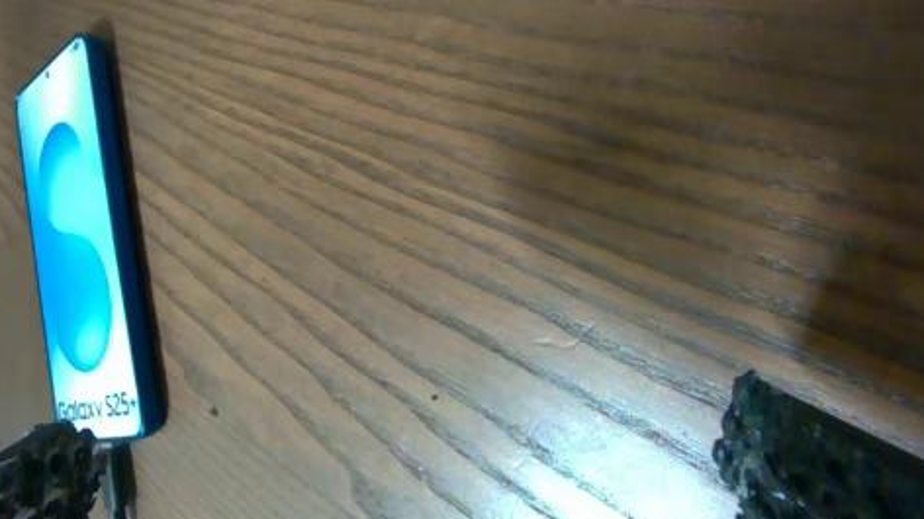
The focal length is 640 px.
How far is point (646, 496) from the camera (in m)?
0.126
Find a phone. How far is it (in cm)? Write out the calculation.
Pixel: (71, 132)
Opposite edges: (59, 52), (114, 440)
Size in the image = √((114 - 59)² + (440 - 52)²) = 392 px
Physical size ≈ 15.8 cm
Depth = focal length · physical size / size in the image = 640 · 15.8 / 392 = 25.8 cm
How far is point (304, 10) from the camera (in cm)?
18.5
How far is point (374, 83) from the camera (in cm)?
16.9
